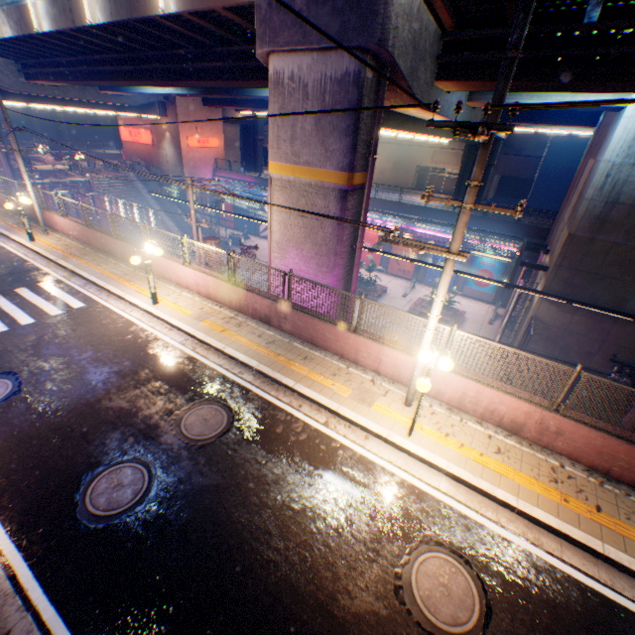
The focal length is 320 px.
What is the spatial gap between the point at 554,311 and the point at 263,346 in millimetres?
14834

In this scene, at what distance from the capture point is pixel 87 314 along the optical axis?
11.4m

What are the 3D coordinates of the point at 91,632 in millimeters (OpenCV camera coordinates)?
(-3124, 4360, 4395)

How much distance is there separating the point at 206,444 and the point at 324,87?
962 cm

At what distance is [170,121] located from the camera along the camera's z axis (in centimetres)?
3609

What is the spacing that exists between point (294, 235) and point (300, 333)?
11.5ft

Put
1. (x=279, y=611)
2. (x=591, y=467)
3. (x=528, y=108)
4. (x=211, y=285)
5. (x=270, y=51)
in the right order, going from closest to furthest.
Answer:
(x=528, y=108) → (x=279, y=611) → (x=591, y=467) → (x=270, y=51) → (x=211, y=285)

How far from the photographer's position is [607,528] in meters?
5.99

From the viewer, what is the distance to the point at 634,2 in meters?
7.65

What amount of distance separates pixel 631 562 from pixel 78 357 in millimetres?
13389

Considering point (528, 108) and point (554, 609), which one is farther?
point (554, 609)

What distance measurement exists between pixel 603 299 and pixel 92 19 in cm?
2575

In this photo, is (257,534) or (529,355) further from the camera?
(529,355)

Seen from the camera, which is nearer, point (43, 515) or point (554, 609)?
point (554, 609)

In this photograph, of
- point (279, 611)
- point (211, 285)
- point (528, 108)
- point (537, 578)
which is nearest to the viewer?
point (528, 108)

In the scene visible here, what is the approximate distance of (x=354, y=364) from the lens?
9664 millimetres

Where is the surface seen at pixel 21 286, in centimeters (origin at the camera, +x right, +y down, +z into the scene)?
(-1195, -126, 1281)

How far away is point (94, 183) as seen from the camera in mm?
33594

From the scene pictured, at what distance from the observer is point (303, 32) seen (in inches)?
328

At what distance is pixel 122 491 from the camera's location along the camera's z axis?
6082 millimetres

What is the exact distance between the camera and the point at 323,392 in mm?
8562

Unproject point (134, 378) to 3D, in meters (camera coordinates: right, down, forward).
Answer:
(-5.05, 1.68, 8.76)

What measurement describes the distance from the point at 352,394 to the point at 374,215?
62.4 ft
